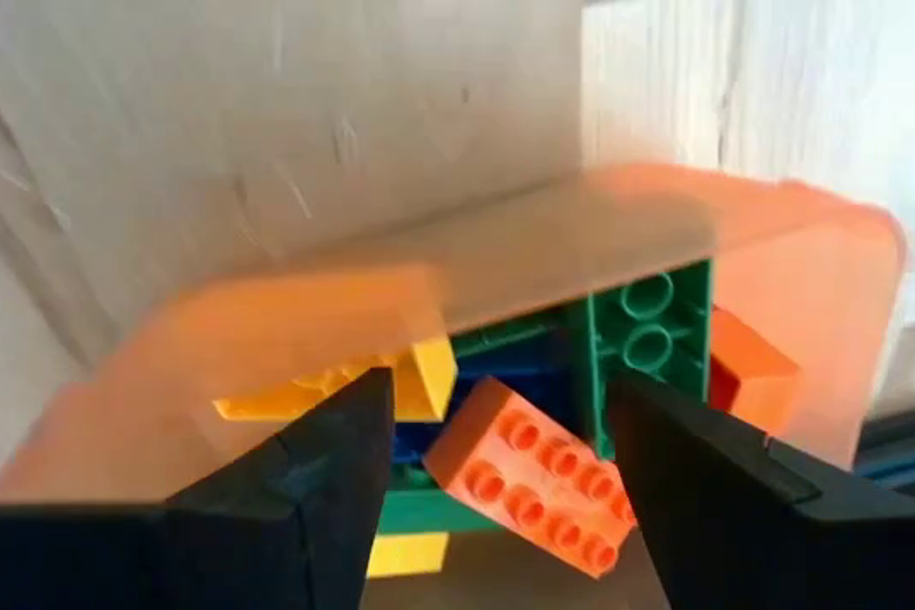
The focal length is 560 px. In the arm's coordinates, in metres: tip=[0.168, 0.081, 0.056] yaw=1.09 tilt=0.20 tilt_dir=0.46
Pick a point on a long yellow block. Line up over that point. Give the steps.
Long yellow block: pixel (423, 368)
Going straight down, the gripper lands at: (449, 268)
Offset right in the picture ≈ -0.014 m
Offset up in the picture ≈ -0.004 m
Picture right, in the arm's axes = (cos(yaw), sin(yaw)) = (cos(1.09), sin(1.09)) = (0.462, 0.887)
Picture up, in the arm's axes = (-sin(yaw), cos(yaw)) = (-0.887, 0.462)
Move = offset right × picture right + offset up × picture up = -0.014 × (0.462, 0.887) + (-0.004) × (-0.887, 0.462) = (-0.003, -0.014) m
New position = tip + move = (0.168, 0.081) + (-0.003, -0.014) = (0.165, 0.067) m
Length of the move = √((-0.003)² + (-0.014)²) = 0.014 m
Already lined up (within 0.02 m)? 0.014 < 0.02, so yes
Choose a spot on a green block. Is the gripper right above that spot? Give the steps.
Green block: pixel (639, 324)
Going straight down, the gripper lands at: (449, 268)
Offset right in the picture ≈ 0.040 m
Offset up in the picture ≈ 0.001 m
Picture right, in the arm's axes = (cos(yaw), sin(yaw)) = (cos(1.09), sin(1.09)) = (0.462, 0.887)
Picture up, in the arm's axes = (-sin(yaw), cos(yaw)) = (-0.887, 0.462)
Move = offset right × picture right + offset up × picture up = 0.040 × (0.462, 0.887) + 0.001 × (-0.887, 0.462) = (0.018, 0.036) m
New position = tip + move = (0.168, 0.081) + (0.018, 0.036) = (0.186, 0.117) m
Length of the move = √(0.018² + 0.036²) = 0.040 m
Lined up (within 0.02 m)? 0.040 ≥ 0.02, so no
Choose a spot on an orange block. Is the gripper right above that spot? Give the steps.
Orange block: pixel (510, 462)
Going straight down, the gripper lands at: (449, 268)
Offset right in the picture ≈ 0.010 m
Offset up in the picture ≈ -0.038 m
Picture right, in the arm's axes = (cos(yaw), sin(yaw)) = (cos(1.09), sin(1.09)) = (0.462, 0.887)
Picture up, in the arm's axes = (-sin(yaw), cos(yaw)) = (-0.887, 0.462)
Move = offset right × picture right + offset up × picture up = 0.010 × (0.462, 0.887) + (-0.038) × (-0.887, 0.462) = (0.038, -0.009) m
New position = tip + move = (0.168, 0.081) + (0.038, -0.009) = (0.206, 0.072) m
Length of the move = √(0.038² + (-0.009)²) = 0.039 m
Lined up (within 0.02 m)? 0.039 ≥ 0.02, so no
